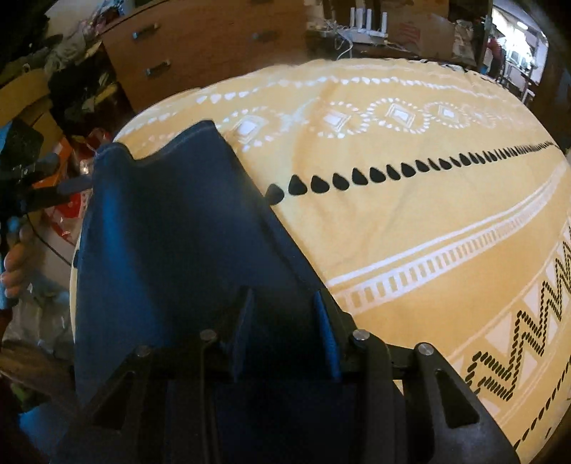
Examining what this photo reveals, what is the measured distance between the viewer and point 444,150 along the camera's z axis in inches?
6.89

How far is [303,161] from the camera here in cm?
17.1

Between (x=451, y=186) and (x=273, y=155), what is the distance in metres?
0.163

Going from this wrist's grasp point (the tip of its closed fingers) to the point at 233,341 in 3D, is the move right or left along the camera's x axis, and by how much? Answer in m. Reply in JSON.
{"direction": "left", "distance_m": 0.020}

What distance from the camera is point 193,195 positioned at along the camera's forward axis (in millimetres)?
144

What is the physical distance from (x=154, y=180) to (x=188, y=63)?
0.843m

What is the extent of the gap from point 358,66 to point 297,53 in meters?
0.636

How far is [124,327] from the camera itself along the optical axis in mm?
105

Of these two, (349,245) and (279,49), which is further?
(279,49)

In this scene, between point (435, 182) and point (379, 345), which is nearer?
point (379, 345)

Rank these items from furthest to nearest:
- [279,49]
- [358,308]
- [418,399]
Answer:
[279,49] → [358,308] → [418,399]

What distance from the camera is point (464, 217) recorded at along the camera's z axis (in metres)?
0.140

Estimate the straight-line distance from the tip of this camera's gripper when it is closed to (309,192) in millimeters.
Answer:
76

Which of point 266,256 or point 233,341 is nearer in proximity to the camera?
point 233,341

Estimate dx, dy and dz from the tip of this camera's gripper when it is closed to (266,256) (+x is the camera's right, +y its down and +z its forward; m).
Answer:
(-0.013, -0.026, 0.000)

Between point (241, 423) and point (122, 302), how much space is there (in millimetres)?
105

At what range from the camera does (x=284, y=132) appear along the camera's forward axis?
0.184 meters

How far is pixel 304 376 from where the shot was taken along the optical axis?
0.097m

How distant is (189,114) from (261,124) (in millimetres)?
98

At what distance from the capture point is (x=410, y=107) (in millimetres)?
210

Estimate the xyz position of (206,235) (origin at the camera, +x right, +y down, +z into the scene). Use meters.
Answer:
(-0.050, -0.002, 0.133)

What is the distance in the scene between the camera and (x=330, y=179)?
162 millimetres

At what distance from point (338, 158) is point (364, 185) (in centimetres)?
3.3

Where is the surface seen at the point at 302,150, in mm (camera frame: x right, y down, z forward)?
(14, -74, 176)

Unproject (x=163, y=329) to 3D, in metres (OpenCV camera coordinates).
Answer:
(-0.072, 0.054, 0.107)

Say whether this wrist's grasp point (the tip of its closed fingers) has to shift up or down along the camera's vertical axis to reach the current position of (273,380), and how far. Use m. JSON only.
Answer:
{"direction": "down", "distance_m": 0.038}

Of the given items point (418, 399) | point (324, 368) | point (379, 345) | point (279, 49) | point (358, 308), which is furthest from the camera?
point (279, 49)
